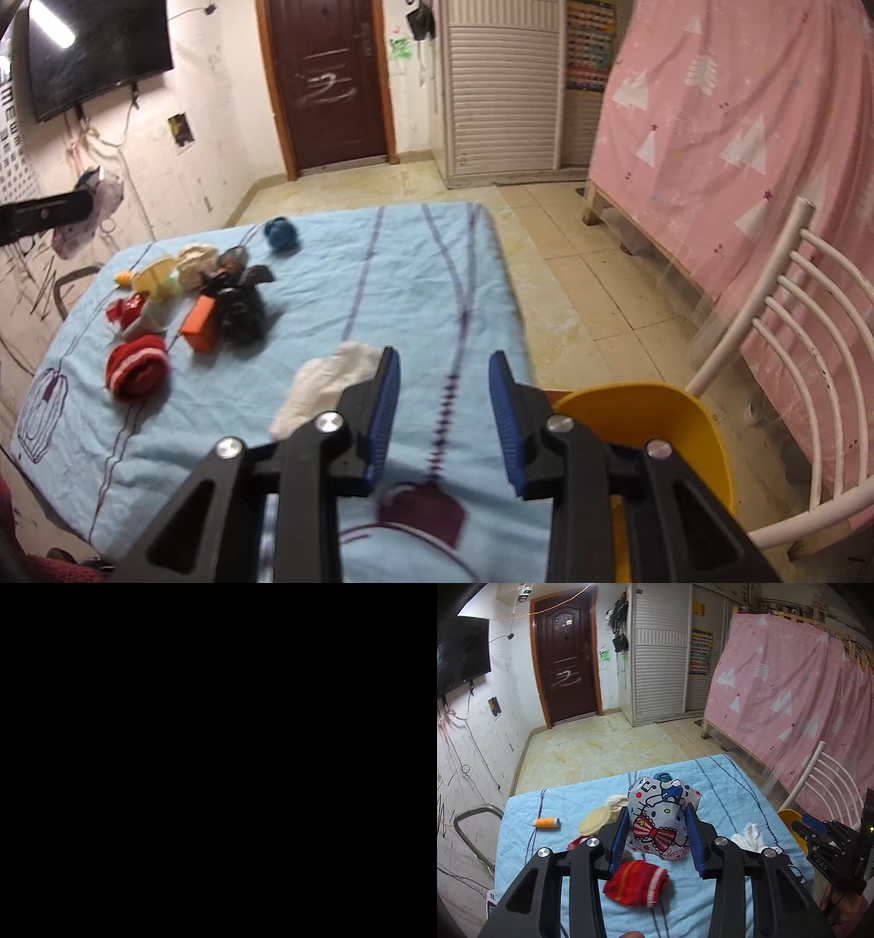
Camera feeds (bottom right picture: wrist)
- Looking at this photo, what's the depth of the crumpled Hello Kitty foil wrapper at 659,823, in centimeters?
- 11.3 cm
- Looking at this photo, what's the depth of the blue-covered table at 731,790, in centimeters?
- 33.3 cm
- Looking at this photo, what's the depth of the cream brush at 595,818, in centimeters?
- 24.0 cm
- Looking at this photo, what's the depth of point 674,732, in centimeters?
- 199.9 cm
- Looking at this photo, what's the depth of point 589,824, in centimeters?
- 23.7 cm
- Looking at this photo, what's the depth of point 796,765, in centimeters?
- 93.2 cm
